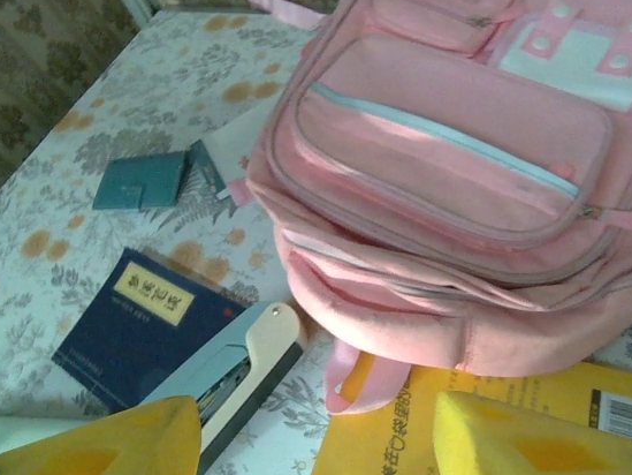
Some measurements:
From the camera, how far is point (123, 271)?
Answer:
44.7 cm
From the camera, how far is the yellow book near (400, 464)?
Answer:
28.7 cm
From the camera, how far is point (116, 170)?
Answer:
51.8 cm
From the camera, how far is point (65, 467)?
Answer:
7.0 cm
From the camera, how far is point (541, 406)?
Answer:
28.4 cm
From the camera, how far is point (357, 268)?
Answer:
28.6 cm
